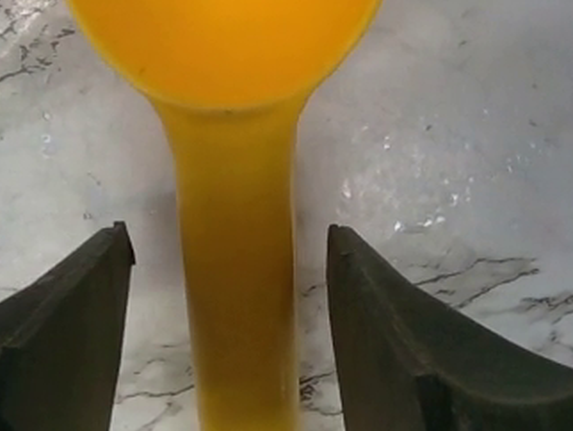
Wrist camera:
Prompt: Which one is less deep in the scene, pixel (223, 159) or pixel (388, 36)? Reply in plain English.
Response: pixel (223, 159)

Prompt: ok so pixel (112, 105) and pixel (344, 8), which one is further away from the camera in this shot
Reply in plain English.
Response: Pixel (112, 105) is further.

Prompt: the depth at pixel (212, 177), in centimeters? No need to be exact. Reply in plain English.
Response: 12 centimetres from the camera.

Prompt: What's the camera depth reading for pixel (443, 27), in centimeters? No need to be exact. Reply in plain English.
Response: Looks like 16 centimetres.

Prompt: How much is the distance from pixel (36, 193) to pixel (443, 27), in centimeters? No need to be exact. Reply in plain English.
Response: Straight line: 10 centimetres.

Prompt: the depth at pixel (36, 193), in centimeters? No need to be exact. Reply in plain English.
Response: The camera is 16 centimetres from pixel (36, 193).

